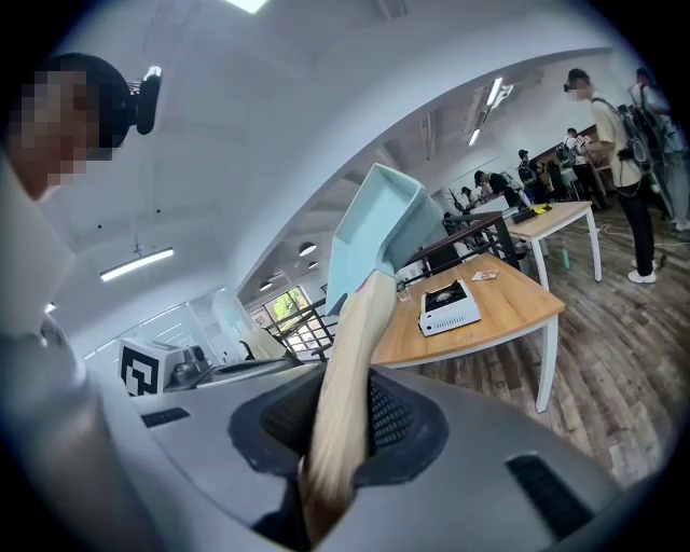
lens-to-spot at pixel (202,220) distance - 2.50 meters
lens-to-pan near (377,233) distance - 0.22 meters
lens-to-stove near (449,306) distance - 0.66 meters
lens-to-spot at pixel (450,244) distance - 1.32 meters
lens-to-spot at pixel (226,243) distance - 3.01 meters
lens-to-spot at pixel (222,240) distance - 3.05 meters
